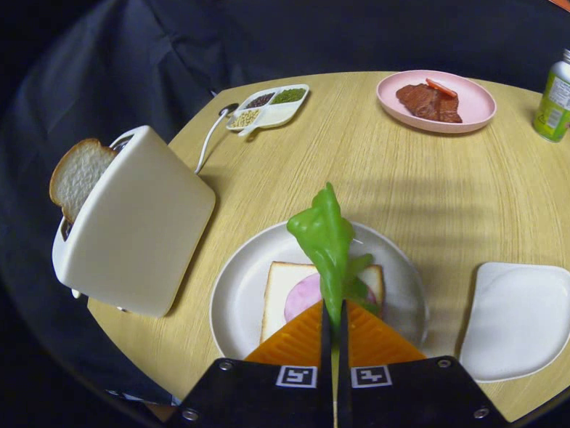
Query: The cream toaster near (136, 227) is how far from the spot at (205, 209)? I need it in centimeters. Tell me briefly.
Result: Close to 10.9 centimetres.
Query: Along the viewing direction, how far away is the cream toaster near (136, 227)? I need it in centimeters. Tell me briefly.
Result: Roughly 22.2 centimetres from the viewpoint.
Query: Need the closer of the white tray near (522, 317) and the round wooden table near (446, 191) to the camera. Answer in a sentence.
Result: The white tray sits closer.
Query: I need to know which of the spot at (295, 324) and the round white plate near (235, 291) is farther from the camera. Answer in a sentence.
Result: I'd go with the round white plate near (235, 291).
Query: delta depth the spot at (205, 209) vs the spot at (449, 288)? I need it in centimeters. Tell me briefly.
Result: Just about 14.3 centimetres.
Query: Estimate the distance between the camera and the spot at (205, 151). I need it in centimeters. Answer in a sentence.
Result: The spot at (205, 151) sits about 45.3 centimetres away.
Query: Give the depth of the spot at (163, 337) relative to the camera. I need it in centimeters. Tell me briefly.
Result: Somewhere near 26.1 centimetres.
Query: How much farther from the viewer is the spot at (409, 131) than the spot at (449, 348)? I need it in centimeters. Tell me briefly.
Result: By about 15.0 centimetres.
